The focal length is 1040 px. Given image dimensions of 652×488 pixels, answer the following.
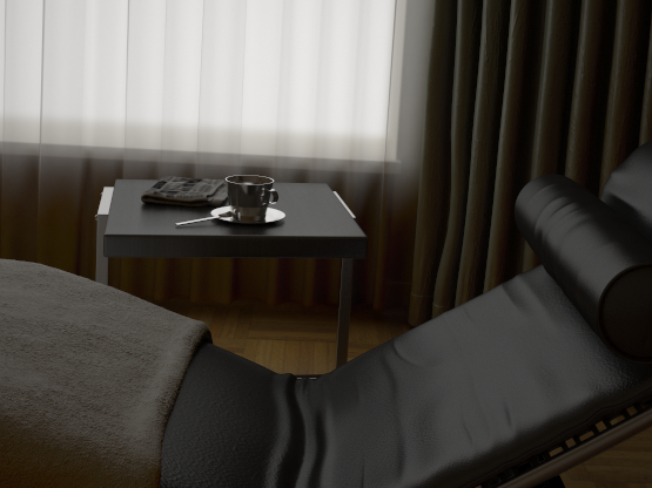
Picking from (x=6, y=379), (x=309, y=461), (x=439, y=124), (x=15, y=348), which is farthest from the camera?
(x=439, y=124)

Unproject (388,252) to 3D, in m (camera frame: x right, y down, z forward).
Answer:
(0.19, 0.02, 3.09)

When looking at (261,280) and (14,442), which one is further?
(261,280)

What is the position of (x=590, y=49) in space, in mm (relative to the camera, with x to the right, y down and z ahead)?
(650, -477, 2490)

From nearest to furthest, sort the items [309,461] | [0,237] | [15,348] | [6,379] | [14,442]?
[14,442] → [6,379] → [15,348] → [309,461] → [0,237]

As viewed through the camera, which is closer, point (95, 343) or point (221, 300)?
point (95, 343)

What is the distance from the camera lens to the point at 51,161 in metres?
3.02

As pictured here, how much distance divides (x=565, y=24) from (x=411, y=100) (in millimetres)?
594

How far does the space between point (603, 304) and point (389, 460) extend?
0.37m

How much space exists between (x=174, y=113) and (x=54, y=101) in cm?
34

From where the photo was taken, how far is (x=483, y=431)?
1360 millimetres

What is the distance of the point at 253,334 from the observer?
2992mm

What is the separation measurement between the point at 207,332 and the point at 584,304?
73 centimetres

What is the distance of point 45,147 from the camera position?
9.84 feet

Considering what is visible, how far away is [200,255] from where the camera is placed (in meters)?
1.99

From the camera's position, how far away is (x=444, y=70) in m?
2.87

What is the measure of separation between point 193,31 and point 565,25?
3.53ft

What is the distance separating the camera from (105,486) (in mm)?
1278

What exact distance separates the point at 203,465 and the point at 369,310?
6.11 feet

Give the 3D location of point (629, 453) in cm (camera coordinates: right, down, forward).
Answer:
(68, 47, 235)

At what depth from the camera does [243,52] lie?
2944 mm

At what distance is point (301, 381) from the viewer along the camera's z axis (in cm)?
182

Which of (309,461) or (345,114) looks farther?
(345,114)
